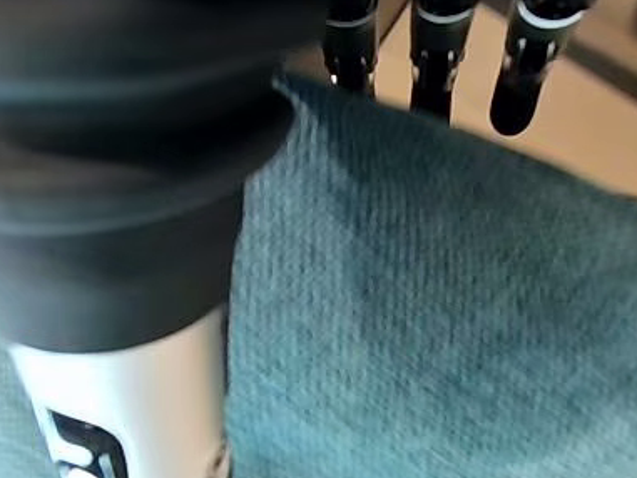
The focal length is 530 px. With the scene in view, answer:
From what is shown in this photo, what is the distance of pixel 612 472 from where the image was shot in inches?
5.28

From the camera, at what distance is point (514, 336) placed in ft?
0.375

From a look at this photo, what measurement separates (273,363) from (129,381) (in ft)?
0.175

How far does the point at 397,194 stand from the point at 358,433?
2.15 inches

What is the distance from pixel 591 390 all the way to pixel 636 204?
44 mm

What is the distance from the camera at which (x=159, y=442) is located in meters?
0.073

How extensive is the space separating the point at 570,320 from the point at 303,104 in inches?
2.95

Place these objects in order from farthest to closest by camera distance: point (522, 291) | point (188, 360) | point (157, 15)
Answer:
point (522, 291) > point (188, 360) > point (157, 15)

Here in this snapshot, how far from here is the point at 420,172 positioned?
0.374 ft

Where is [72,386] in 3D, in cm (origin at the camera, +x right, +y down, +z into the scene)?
(-3.0, 1.8, 6.5)

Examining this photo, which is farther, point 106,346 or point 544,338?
point 544,338

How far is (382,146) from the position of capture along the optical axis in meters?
0.114

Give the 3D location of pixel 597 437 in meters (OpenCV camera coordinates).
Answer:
(0.067, 0.048, 0.125)

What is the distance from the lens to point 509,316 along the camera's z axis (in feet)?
0.372

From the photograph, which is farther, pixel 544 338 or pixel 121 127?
pixel 544 338

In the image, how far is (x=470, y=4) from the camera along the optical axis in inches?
4.84

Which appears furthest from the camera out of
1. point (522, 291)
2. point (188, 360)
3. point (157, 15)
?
point (522, 291)

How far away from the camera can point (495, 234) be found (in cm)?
11.2

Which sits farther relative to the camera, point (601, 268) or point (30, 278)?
point (601, 268)

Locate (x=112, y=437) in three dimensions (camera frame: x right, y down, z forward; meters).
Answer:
(-0.027, 0.026, 0.070)

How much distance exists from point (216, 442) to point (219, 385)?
0.034ft

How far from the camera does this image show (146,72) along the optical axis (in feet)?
0.155
